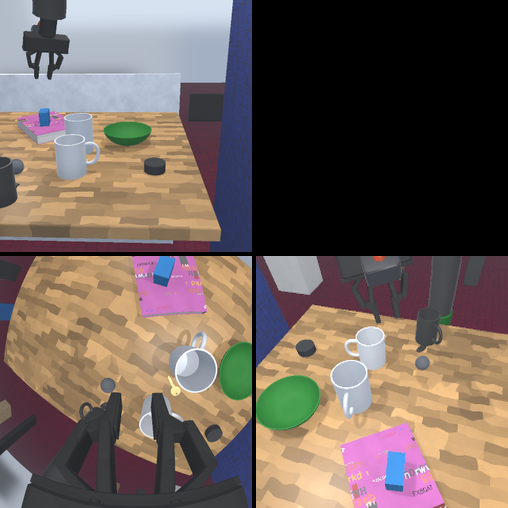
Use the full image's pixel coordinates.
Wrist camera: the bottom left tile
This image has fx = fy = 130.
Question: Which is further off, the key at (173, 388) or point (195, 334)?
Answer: the key at (173, 388)

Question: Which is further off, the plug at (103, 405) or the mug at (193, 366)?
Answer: the plug

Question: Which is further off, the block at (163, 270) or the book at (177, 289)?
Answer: the book

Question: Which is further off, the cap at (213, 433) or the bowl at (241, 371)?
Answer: the cap

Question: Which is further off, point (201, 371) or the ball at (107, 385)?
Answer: the ball at (107, 385)

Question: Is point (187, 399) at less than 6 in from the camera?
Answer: nope

